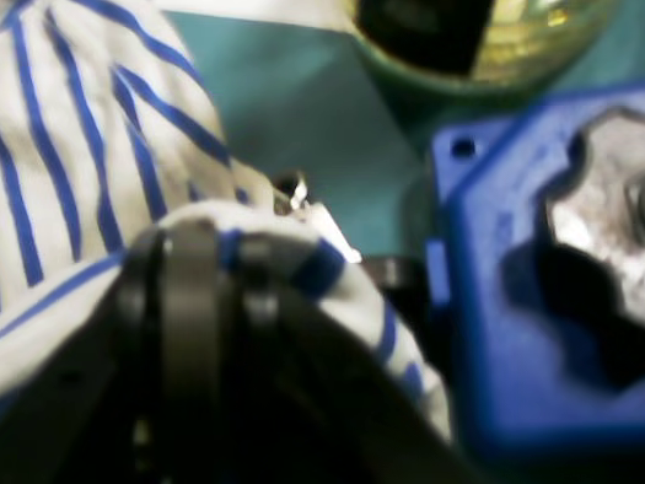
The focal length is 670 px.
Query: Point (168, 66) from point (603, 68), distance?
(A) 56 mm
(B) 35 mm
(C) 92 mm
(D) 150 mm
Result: (D)
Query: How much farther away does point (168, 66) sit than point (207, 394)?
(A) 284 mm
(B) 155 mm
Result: (B)
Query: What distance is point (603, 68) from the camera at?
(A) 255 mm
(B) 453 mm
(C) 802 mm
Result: (A)
